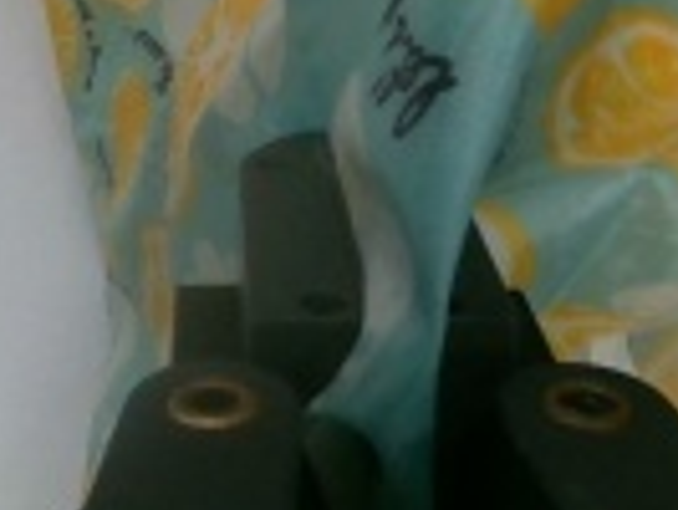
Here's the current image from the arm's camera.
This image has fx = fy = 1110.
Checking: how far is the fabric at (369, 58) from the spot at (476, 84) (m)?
0.013 m
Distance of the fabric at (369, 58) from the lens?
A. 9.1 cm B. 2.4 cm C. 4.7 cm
A. 9.1 cm
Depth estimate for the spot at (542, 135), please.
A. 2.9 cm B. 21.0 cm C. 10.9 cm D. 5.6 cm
C. 10.9 cm
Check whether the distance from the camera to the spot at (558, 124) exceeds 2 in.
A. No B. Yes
B. Yes
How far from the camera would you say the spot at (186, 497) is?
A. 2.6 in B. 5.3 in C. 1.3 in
A. 2.6 in
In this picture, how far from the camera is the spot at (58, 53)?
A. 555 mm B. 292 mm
B. 292 mm
